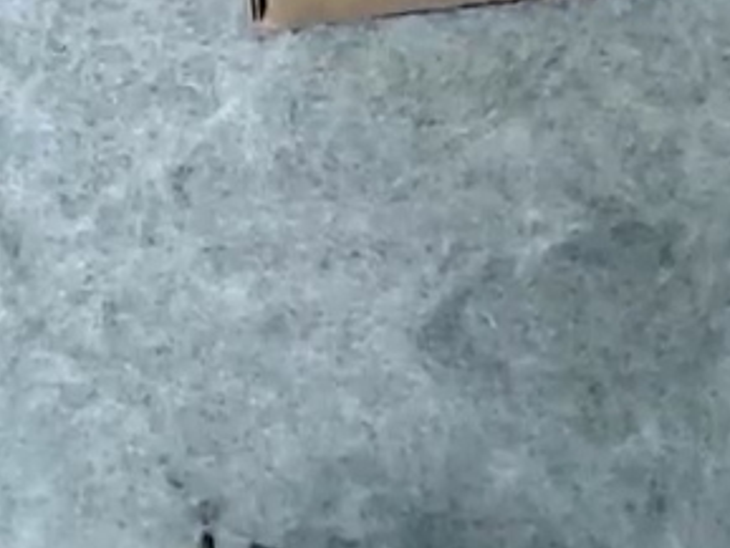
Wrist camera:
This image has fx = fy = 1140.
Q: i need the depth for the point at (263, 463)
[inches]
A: 5.8
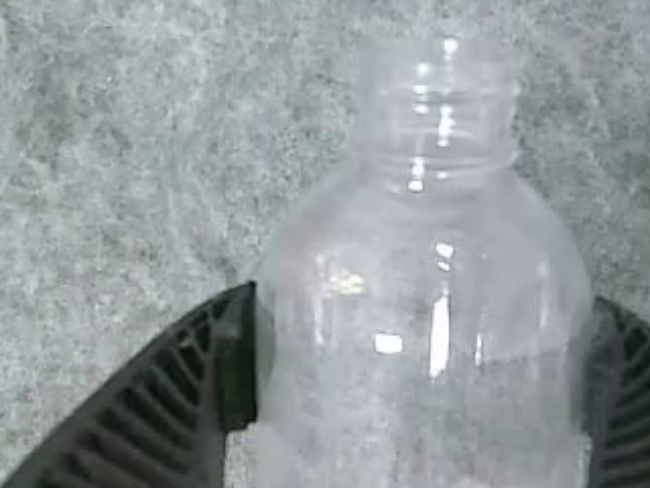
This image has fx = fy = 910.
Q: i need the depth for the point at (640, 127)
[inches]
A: 7.0
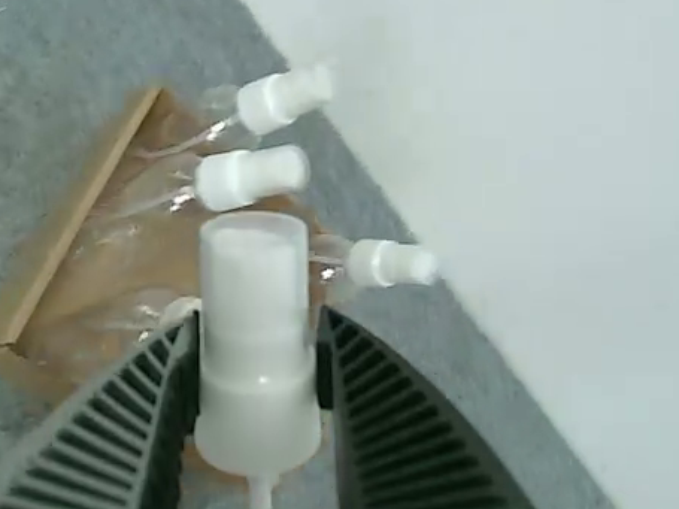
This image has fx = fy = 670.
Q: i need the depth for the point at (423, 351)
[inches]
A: 18.3
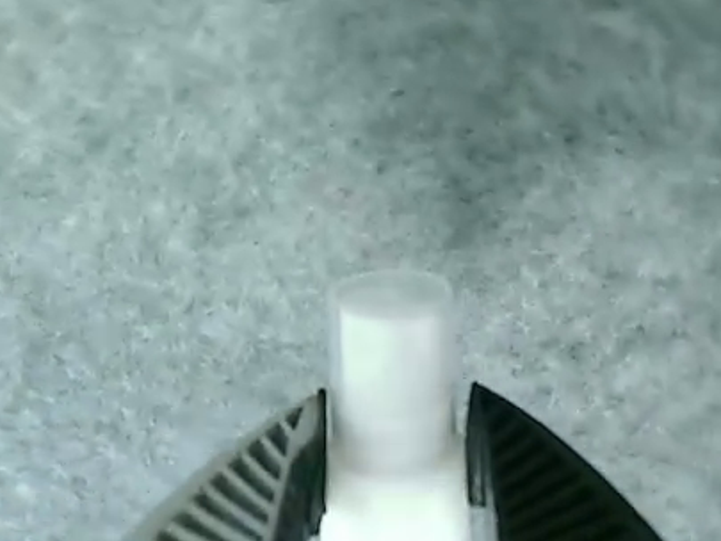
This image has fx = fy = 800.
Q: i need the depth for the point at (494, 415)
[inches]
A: 5.0
